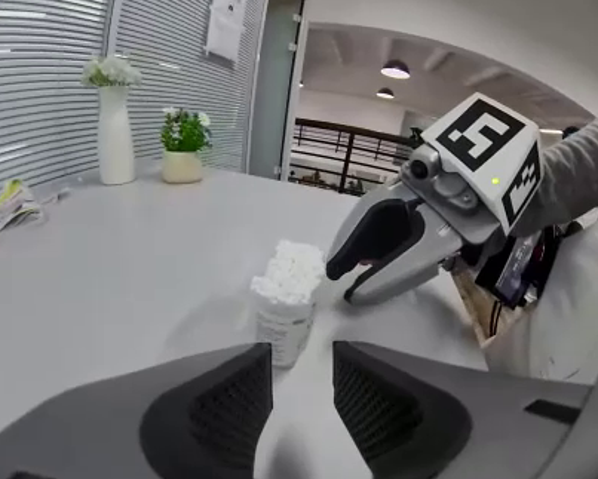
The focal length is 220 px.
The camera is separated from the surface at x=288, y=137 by 96.9 inches.
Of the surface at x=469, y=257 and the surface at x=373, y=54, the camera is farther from the surface at x=373, y=54.
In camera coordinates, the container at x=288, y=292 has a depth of 5.2 inches.
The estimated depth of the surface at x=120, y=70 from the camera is 13.2 inches.
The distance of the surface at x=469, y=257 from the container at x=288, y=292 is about 6.1 inches.
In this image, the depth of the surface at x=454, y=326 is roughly 8.2 inches.
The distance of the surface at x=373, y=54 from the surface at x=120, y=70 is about 183.2 inches.
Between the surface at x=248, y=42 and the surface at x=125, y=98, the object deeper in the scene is the surface at x=248, y=42.
